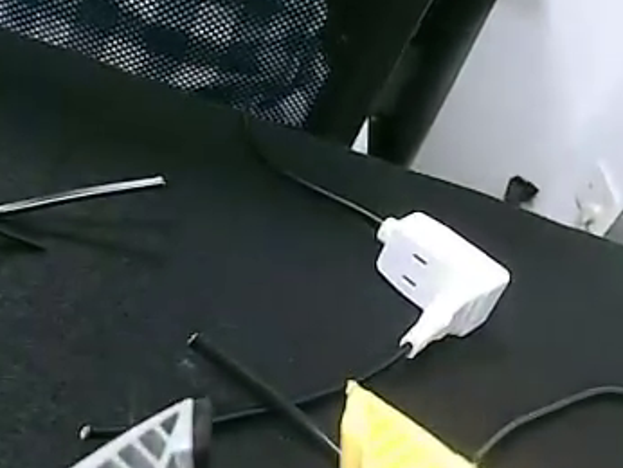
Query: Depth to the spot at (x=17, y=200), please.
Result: 29.3cm.
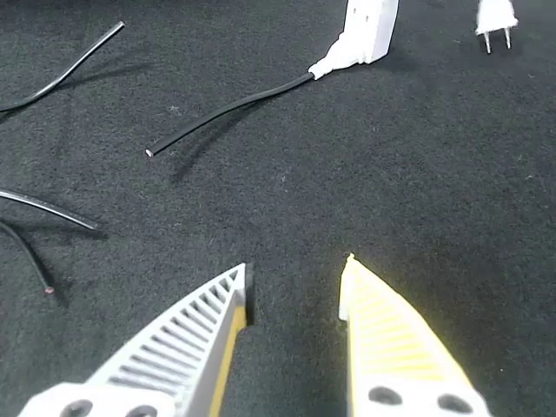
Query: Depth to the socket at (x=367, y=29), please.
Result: 26.2cm.
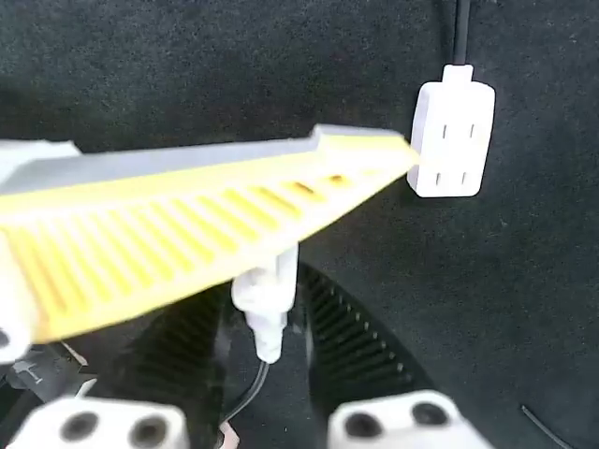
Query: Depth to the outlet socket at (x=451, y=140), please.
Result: 18.8cm.
